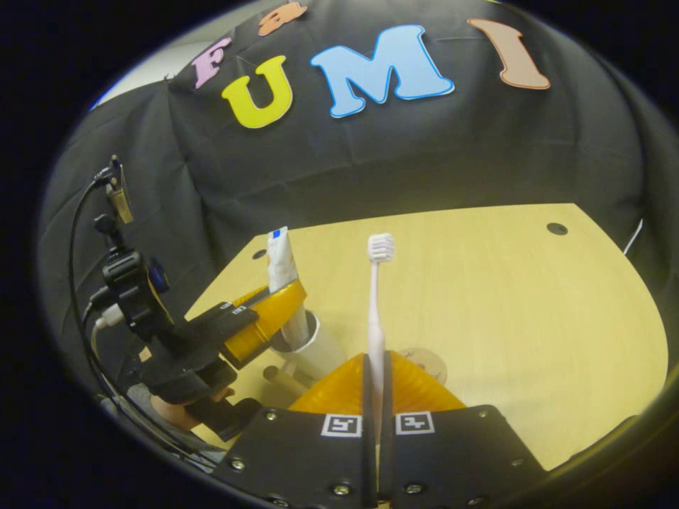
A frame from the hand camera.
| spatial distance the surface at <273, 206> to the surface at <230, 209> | 30 cm |
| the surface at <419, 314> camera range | 30 cm |
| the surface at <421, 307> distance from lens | 31 cm |
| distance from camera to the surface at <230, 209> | 103 cm |
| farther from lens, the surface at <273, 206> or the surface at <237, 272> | The surface at <273, 206> |
